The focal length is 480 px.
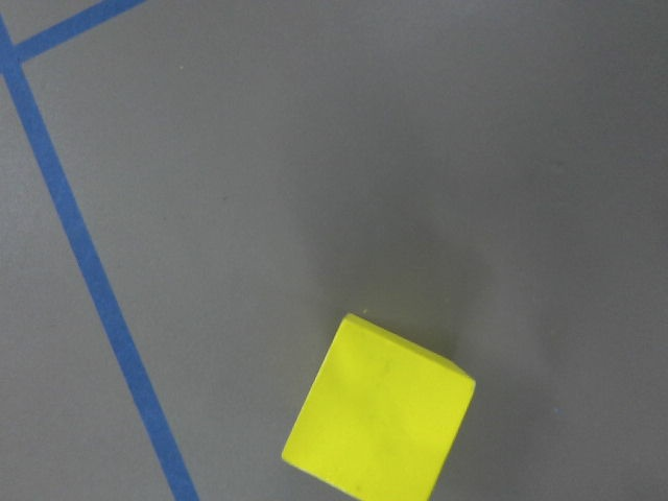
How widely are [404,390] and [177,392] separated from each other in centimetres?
10.6

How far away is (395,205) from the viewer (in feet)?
0.718

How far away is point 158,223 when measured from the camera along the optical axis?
225 millimetres

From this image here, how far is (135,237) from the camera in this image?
225 mm

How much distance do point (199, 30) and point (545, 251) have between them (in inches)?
7.45

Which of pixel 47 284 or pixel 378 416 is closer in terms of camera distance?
pixel 378 416

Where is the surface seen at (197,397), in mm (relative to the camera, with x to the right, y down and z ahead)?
(-61, 65, 219)

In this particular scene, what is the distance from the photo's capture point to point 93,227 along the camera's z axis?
22.7 centimetres

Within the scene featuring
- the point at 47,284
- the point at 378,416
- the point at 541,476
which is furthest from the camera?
the point at 47,284

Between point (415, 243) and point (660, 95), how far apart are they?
0.127 meters

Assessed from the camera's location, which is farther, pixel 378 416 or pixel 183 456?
pixel 183 456

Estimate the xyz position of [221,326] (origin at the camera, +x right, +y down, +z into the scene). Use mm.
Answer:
(-51, 33, 220)

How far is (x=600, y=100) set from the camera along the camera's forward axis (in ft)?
0.708

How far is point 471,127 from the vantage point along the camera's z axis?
21.9 cm

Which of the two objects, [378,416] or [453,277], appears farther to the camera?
[453,277]

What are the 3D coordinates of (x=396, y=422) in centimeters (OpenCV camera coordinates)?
(2.2, 6.1, 17.5)

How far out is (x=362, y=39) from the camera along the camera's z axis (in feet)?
0.738

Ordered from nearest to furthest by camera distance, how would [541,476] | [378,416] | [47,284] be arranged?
[378,416] < [541,476] < [47,284]

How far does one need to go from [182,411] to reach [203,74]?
156 millimetres

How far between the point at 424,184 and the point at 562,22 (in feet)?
0.318

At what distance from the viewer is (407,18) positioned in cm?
22.4

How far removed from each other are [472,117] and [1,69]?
227 mm

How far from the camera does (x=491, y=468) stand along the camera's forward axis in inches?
8.19
